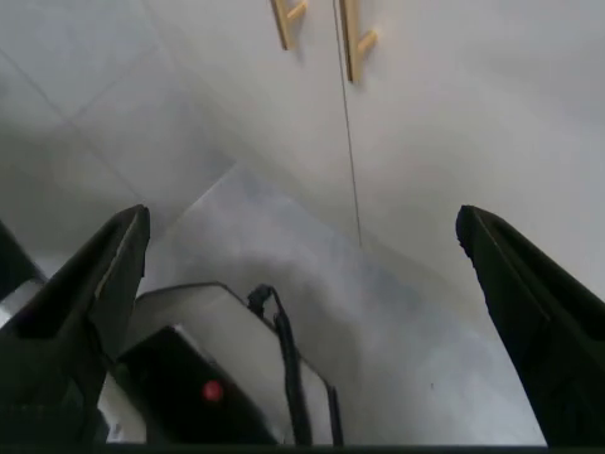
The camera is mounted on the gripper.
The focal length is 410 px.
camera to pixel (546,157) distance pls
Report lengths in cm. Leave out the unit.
30.2
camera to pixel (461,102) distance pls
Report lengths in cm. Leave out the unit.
31.7
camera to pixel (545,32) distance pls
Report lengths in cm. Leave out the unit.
23.1
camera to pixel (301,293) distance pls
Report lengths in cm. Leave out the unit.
86.9
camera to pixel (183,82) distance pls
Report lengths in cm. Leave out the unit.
78.1
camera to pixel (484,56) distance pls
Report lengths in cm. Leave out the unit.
27.0
